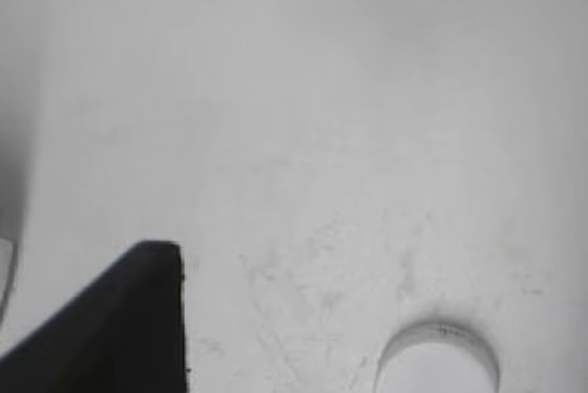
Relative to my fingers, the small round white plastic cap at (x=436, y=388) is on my right.
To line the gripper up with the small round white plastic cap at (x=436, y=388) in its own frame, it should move 1.4 centimetres right and 12.1 centimetres down.
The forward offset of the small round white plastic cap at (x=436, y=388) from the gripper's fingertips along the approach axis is 12.0 centimetres.
